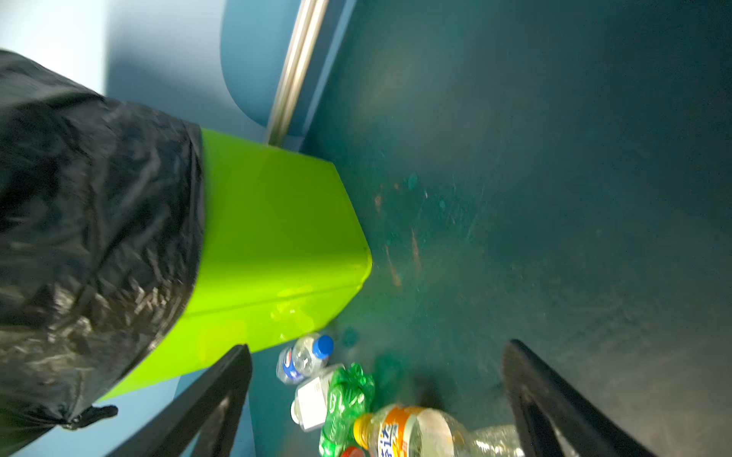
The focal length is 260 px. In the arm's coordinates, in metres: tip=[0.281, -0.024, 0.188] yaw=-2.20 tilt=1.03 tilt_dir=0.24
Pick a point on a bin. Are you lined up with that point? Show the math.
Bin: pixel (277, 221)
Where the gripper would land, going straight down: (540, 294)
Error right in the image ≈ -0.233 m
Error up in the image ≈ 0.065 m
Image right, in the arm's axes = (cos(yaw), sin(yaw)) = (cos(-2.20), sin(-2.20)) = (-0.589, -0.808)
Image up, in the arm's axes = (-sin(yaw), cos(yaw)) = (0.808, -0.589)
Move = error right · image right + error up · image up = -0.233 · (-0.589, -0.808) + 0.065 · (0.808, -0.589) = (0.190, 0.150) m
New position = tip + move = (0.281, -0.024) + (0.190, 0.150) = (0.471, 0.126) m
Distance to move = √(0.190² + 0.150²) = 0.242 m
Lined up (within 0.02 m)? 0.242 ≥ 0.02, so no
